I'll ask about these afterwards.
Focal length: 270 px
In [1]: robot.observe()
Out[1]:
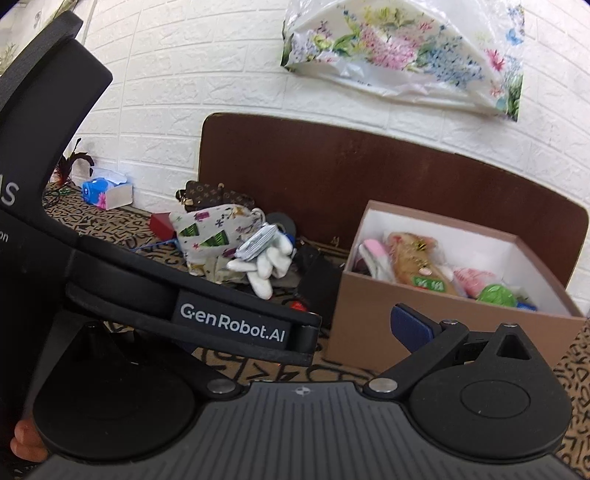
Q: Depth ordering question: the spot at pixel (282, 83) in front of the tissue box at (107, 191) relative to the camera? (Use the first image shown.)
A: Yes.
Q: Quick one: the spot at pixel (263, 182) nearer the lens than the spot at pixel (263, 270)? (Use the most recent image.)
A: No.
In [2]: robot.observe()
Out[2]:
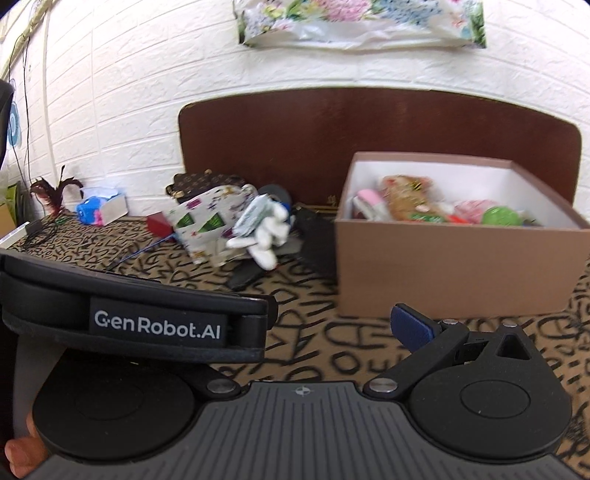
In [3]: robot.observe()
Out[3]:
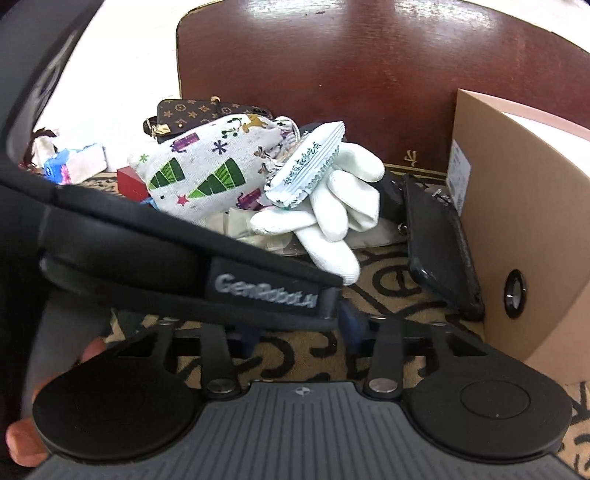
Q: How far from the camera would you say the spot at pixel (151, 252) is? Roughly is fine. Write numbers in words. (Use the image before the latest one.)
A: Forty-four centimetres.
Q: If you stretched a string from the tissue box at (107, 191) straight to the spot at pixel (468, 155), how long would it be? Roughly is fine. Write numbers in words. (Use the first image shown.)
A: Eighty-three centimetres.
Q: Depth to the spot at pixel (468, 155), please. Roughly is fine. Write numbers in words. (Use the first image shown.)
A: Forty-three centimetres.
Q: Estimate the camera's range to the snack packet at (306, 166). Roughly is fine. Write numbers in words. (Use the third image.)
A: Sixteen centimetres.
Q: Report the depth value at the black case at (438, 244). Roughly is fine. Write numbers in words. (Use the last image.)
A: Nineteen centimetres.
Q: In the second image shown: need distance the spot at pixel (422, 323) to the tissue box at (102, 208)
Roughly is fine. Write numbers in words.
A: Seventy-five centimetres.
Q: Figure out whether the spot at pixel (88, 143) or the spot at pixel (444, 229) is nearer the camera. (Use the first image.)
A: The spot at pixel (444, 229).
